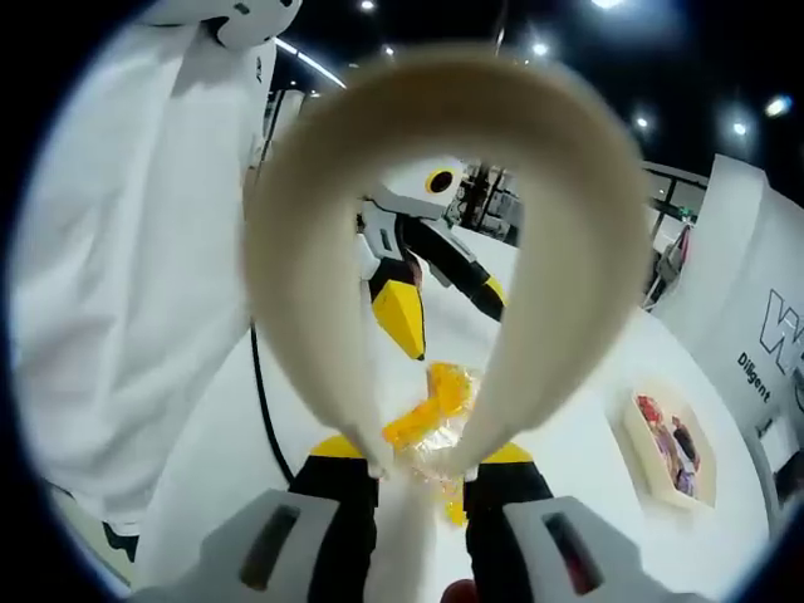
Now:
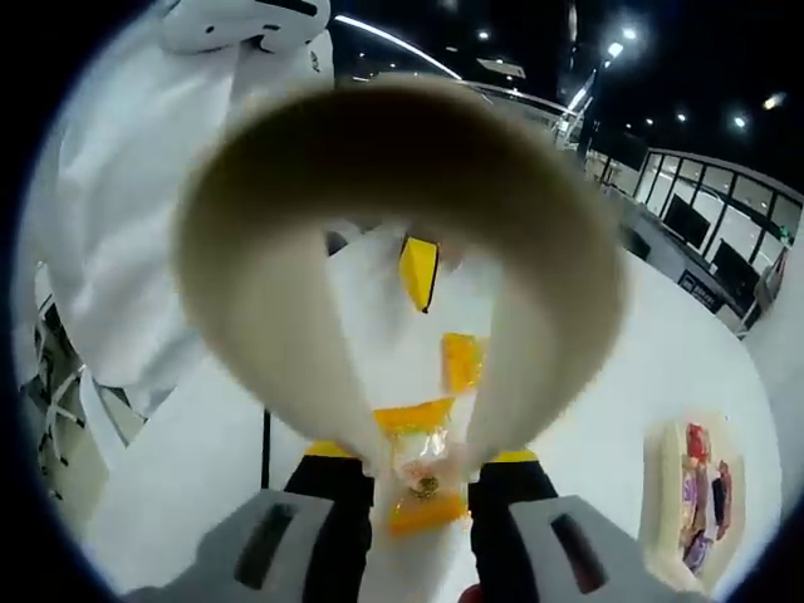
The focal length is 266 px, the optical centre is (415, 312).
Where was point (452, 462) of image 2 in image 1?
hidden
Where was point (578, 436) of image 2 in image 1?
[560, 432]
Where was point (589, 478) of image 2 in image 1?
[582, 461]
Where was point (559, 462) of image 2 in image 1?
[556, 458]
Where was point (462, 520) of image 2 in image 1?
hidden
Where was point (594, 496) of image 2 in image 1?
[591, 474]
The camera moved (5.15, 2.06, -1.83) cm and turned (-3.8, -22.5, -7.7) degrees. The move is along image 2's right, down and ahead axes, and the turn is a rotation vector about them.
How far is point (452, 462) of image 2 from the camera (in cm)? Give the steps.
Match in image 1: hidden, so can't triangulate
Depth ≈ 12.4 cm
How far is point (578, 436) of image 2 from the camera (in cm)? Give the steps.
Match in image 1: (560, 432)
Lens distortion: too large to triangulate
Depth ≈ 14.8 cm
